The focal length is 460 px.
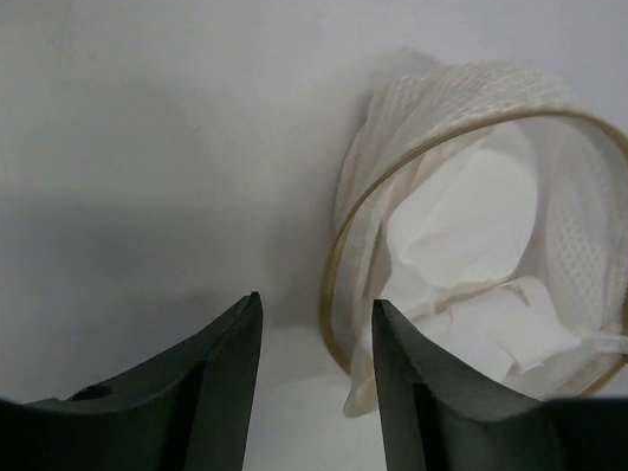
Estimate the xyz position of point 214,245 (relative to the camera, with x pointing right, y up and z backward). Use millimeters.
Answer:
(-40, -4, -189)

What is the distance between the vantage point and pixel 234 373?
0.112 m

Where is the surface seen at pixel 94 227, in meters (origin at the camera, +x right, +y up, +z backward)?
(-0.075, 0.002, -0.160)

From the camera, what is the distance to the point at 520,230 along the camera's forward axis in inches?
8.09

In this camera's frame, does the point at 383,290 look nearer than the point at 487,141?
Yes

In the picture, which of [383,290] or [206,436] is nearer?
[206,436]

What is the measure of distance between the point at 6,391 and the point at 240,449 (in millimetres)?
83

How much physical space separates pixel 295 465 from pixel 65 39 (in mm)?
202

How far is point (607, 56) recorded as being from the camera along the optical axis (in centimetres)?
45.2

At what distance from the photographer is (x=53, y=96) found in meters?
0.151

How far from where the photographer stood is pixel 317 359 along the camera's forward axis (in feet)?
0.749

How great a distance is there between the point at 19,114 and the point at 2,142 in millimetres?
10

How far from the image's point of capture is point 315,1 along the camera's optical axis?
21.5 centimetres

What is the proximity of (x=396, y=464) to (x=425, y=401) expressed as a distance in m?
0.032

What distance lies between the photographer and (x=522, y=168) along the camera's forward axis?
20.1 cm

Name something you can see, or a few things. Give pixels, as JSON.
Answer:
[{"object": "hoop", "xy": [348, 219]}]

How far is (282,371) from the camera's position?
0.215 meters
